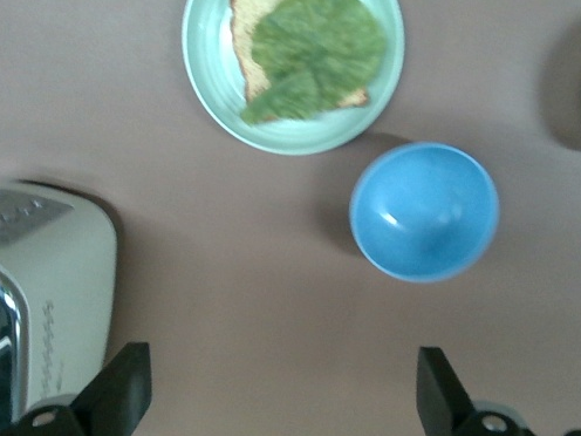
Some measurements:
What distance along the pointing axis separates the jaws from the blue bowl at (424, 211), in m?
0.307

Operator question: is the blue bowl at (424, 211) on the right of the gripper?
Yes.

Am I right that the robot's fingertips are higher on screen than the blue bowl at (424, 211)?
No.

